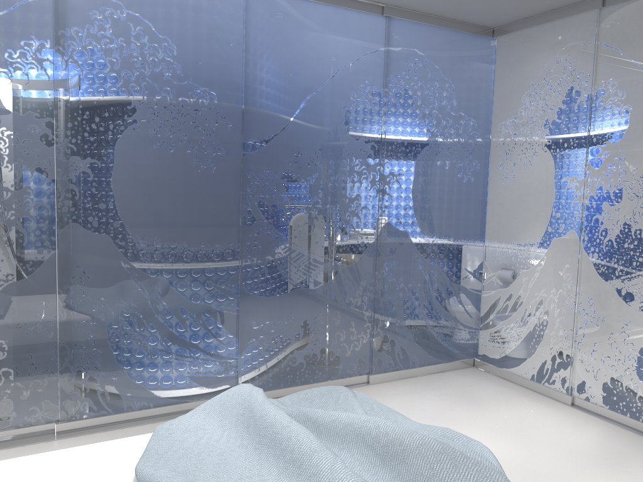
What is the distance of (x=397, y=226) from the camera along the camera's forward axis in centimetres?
415

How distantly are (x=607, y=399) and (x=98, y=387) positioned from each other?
3.21m

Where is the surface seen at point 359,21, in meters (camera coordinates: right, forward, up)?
(0.26, 3.84, 1.52)

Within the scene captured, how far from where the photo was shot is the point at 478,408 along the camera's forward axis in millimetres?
3770

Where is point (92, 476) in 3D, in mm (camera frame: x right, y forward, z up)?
(-808, 1965, -830)

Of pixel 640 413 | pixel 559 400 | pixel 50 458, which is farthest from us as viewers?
pixel 559 400

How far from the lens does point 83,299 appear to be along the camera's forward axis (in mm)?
3180

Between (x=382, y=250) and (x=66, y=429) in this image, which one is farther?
(x=382, y=250)

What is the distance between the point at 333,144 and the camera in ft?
12.6

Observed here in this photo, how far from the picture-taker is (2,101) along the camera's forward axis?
9.56 feet

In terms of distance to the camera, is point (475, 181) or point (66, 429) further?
point (475, 181)

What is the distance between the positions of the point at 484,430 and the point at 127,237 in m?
2.45

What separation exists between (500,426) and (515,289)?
45.8 inches

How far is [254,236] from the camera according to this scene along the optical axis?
11.9ft

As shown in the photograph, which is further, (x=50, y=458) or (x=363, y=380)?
(x=363, y=380)

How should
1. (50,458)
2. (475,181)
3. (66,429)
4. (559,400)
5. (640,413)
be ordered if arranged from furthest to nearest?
(475,181) → (559,400) → (640,413) → (66,429) → (50,458)

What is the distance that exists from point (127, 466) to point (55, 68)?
6.97ft

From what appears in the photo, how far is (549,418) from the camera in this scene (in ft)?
11.9

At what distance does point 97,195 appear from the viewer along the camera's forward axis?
316 centimetres

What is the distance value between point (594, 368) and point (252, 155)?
2.67m

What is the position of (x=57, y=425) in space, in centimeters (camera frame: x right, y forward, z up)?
(-151, 318, -106)

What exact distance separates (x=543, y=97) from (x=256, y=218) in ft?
7.35

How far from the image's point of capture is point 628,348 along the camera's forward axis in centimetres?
352
